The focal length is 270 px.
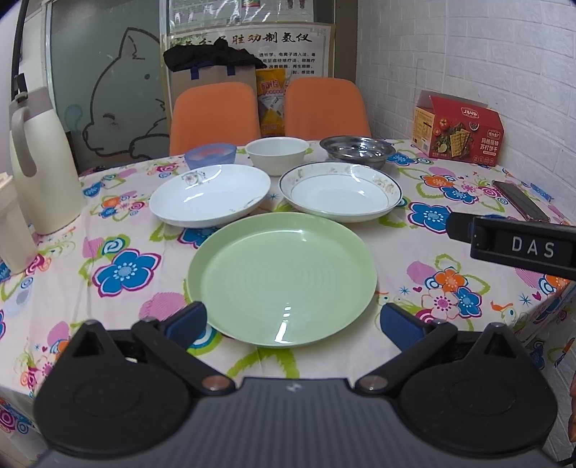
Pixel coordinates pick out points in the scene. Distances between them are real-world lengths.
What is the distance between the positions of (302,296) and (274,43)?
4.746 feet

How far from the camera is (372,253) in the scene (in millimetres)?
294

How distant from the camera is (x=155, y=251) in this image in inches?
11.61

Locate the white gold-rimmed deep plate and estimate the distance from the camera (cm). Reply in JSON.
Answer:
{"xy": [340, 192], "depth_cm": 41.7}

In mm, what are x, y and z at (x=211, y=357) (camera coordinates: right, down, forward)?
(-67, 93, 190)

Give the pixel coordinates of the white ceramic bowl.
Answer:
(278, 154)

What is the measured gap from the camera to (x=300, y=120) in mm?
1004

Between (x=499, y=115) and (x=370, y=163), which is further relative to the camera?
(x=499, y=115)

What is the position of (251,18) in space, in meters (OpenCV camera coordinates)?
(-0.246, -1.178, 1.052)

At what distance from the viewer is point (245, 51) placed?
1.147 meters

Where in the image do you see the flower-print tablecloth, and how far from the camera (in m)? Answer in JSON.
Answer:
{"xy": [119, 274], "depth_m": 0.261}

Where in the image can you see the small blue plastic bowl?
(211,154)

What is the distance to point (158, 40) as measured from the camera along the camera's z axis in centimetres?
101.9

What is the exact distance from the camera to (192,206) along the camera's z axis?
37.7 cm

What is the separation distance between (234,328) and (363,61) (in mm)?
1500

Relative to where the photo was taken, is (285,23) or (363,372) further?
(285,23)

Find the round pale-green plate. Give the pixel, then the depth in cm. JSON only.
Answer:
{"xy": [281, 277], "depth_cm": 26.5}

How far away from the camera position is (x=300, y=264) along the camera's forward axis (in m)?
0.281

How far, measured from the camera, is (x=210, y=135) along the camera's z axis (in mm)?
937

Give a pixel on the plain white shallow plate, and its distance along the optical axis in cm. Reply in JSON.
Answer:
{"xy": [210, 194], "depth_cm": 40.5}

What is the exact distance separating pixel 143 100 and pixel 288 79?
0.855m

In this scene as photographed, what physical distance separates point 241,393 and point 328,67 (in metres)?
1.623

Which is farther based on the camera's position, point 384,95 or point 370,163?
point 384,95
